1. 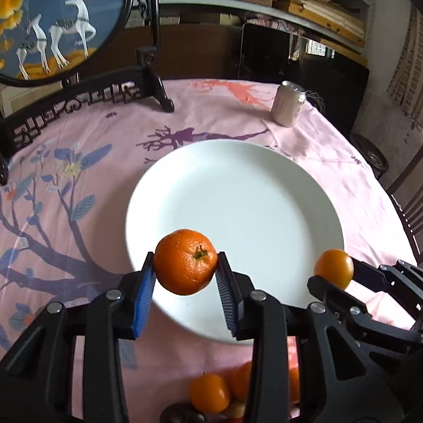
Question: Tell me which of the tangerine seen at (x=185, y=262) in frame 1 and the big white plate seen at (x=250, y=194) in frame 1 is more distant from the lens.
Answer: big white plate

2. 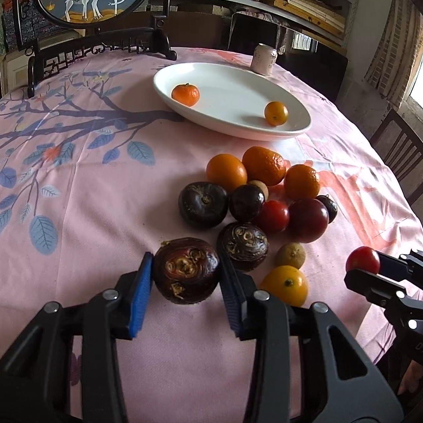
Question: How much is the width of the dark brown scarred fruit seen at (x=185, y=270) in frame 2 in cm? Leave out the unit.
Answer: 3.8

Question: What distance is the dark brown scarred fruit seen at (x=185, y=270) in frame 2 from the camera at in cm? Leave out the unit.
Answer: 10.4

